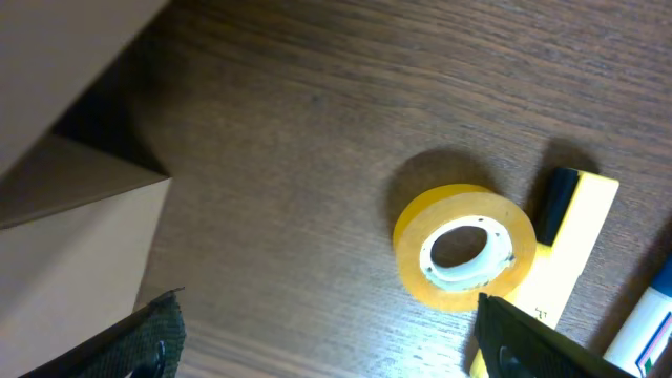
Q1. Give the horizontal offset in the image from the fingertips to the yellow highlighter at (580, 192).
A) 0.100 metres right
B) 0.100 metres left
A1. A

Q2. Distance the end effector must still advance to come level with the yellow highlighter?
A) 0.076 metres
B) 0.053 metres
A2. B

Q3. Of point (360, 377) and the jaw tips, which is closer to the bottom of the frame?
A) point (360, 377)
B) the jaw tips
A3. A

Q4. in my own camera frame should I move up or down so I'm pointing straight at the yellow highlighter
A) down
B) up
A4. B

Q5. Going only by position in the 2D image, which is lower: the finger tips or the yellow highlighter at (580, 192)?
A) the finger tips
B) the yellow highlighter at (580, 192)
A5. A

